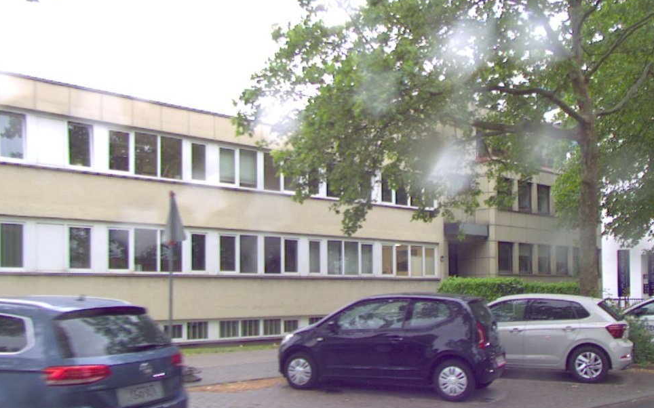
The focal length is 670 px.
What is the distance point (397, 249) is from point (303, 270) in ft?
25.8

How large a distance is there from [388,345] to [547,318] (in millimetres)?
3397

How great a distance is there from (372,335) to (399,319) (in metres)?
0.46

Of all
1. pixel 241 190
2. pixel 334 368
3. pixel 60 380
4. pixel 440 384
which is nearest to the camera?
pixel 60 380

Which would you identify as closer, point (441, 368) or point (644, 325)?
point (441, 368)

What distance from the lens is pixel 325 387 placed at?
33.5ft

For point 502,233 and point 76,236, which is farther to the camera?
point 502,233

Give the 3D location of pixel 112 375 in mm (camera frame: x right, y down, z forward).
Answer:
(-1704, 1312, 5245)

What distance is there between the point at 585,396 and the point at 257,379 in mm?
5042

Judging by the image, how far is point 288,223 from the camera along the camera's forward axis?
23585 millimetres

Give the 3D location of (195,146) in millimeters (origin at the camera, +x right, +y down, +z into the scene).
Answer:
(-4293, -1804, 22382)

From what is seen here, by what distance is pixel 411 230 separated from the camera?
27.6m

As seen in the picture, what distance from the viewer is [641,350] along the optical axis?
11102 mm

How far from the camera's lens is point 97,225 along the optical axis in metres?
19.2

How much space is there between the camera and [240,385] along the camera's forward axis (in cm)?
1021

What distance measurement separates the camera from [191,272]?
21.0 metres

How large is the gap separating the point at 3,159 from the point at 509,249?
23489mm

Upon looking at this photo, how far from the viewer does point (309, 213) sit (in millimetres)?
24192

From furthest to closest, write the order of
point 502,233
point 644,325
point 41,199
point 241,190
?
point 502,233 → point 241,190 → point 41,199 → point 644,325

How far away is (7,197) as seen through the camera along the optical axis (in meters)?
17.7

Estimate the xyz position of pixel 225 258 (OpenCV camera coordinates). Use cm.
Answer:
(-367, 193, 2439)

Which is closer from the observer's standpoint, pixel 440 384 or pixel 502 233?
pixel 440 384

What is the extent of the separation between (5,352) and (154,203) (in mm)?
15366
